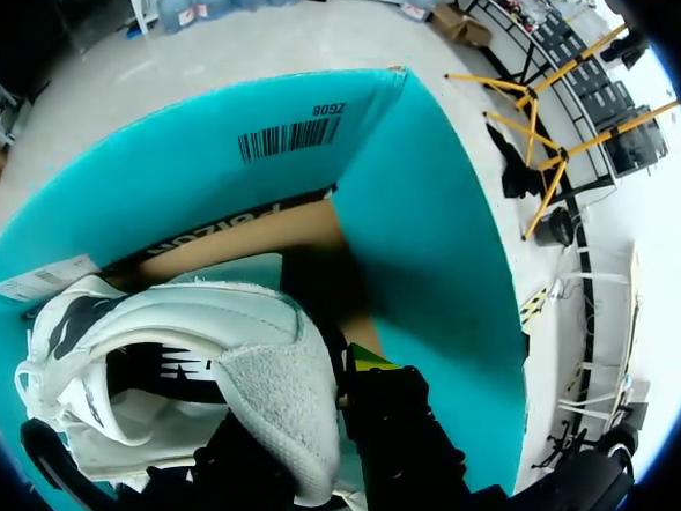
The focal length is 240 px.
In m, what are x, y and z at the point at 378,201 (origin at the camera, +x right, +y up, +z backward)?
(0.021, 0.029, -0.131)

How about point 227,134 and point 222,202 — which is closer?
point 227,134

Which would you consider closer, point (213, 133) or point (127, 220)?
point (213, 133)

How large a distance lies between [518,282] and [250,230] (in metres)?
1.621

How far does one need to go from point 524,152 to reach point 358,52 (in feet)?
4.824

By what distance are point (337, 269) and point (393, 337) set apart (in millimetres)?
72

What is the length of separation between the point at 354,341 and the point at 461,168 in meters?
0.167

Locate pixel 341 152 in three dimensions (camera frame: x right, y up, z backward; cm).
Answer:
(0.1, 5.5, -12.2)

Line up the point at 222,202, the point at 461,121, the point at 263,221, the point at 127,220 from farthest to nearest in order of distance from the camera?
1. the point at 461,121
2. the point at 263,221
3. the point at 222,202
4. the point at 127,220

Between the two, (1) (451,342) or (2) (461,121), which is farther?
(2) (461,121)

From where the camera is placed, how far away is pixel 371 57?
1.209m

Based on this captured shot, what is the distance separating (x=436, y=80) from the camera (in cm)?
130.8

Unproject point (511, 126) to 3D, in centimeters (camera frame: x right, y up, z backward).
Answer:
(142.4, 106.5, -145.0)

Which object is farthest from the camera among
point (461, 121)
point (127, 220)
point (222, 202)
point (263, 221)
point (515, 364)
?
point (461, 121)

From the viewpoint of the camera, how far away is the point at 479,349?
3.35 inches

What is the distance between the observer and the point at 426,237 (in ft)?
0.333

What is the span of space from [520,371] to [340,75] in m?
0.120

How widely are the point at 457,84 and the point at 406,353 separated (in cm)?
198.7

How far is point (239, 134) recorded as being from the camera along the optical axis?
0.076m

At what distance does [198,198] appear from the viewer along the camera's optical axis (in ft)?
0.364

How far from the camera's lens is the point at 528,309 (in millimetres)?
1265

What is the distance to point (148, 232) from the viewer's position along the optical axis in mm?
119

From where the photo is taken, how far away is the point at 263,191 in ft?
0.457
